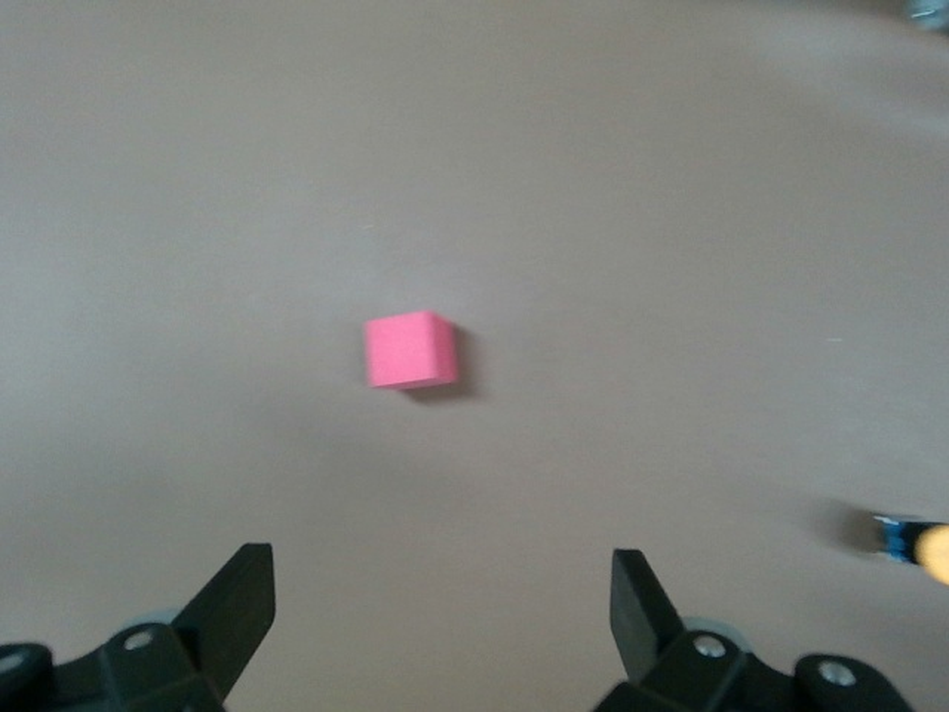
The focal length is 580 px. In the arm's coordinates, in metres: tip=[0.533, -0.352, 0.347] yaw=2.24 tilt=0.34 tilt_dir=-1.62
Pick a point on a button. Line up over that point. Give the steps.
Button: at (915, 545)
Spot straight below the gripper: (573, 483)
Error right in the picture ≈ 0.243 m
Error up in the picture ≈ -0.041 m
Picture right, in the arm's axes = (cos(yaw), sin(yaw)) = (cos(2.24), sin(2.24)) = (-0.620, 0.784)
Picture up, in the arm's axes = (-sin(yaw), cos(yaw)) = (-0.784, -0.620)
Move = error right × picture right + error up × picture up = 0.243 × (-0.620, 0.784) + (-0.041) × (-0.784, -0.620) = (-0.119, 0.216) m
Goal = tip + move = (0.533, -0.352) + (-0.119, 0.216) = (0.414, -0.136) m
Distance to move = √((-0.119)² + 0.216²) = 0.247 m
Lined up already (within 0.02 m)? 0.247 ≥ 0.02, so no
